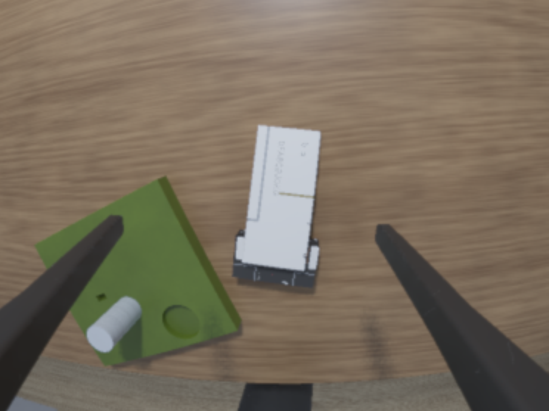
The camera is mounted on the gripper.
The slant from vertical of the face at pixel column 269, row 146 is 77 deg.
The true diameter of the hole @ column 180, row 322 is 1.3 in.
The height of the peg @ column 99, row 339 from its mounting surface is 2.0 in.
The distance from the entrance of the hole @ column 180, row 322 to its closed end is 0.3 in.
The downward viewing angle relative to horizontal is 75 deg.
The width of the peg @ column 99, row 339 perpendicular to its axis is 0.9 in.
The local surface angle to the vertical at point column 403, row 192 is 90 deg.
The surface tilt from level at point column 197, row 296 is 0 deg.
